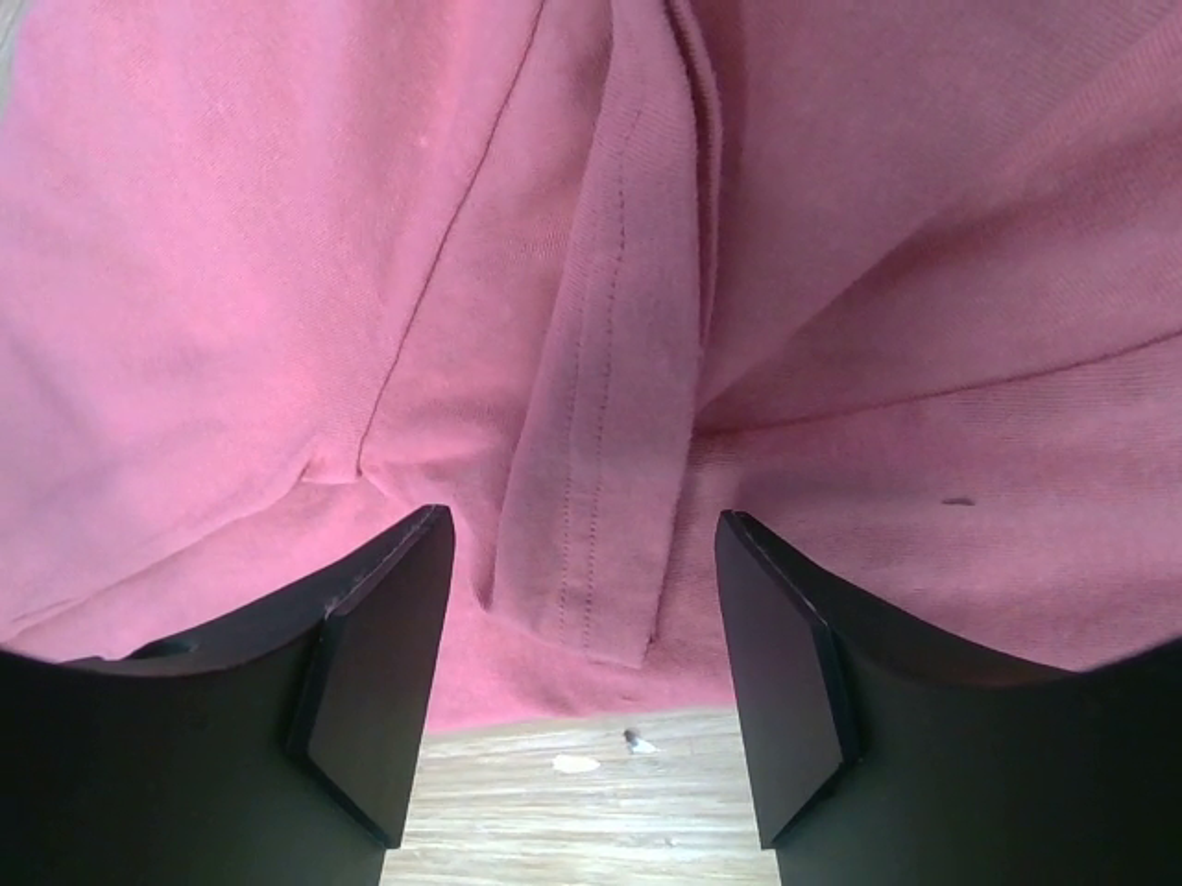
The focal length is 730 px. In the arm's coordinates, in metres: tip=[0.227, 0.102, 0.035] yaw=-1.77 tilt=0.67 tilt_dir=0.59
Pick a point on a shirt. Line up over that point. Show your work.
Shirt: at (887, 222)
Spot straight below the gripper: (597, 514)
Gap right in the picture: about 0.048 m
Gap up in the picture: about 0.063 m
Picture right, in the arm's axes = (cos(yaw), sin(yaw)) = (cos(-1.77), sin(-1.77)) = (-0.198, -0.980)
Picture up, in the arm's axes = (-sin(yaw), cos(yaw)) = (0.980, -0.198)
Move = gap right * picture right + gap up * picture up = 0.048 * (-0.198, -0.980) + 0.063 * (0.980, -0.198) = (0.052, -0.060) m
Goal = tip + move = (0.227, 0.102) + (0.052, -0.060) = (0.279, 0.042) m
Length of the move = sqrt(0.052^2 + (-0.060)^2) = 0.079 m
Lined up already (within 0.02 m)? 0.079 >= 0.02, so no
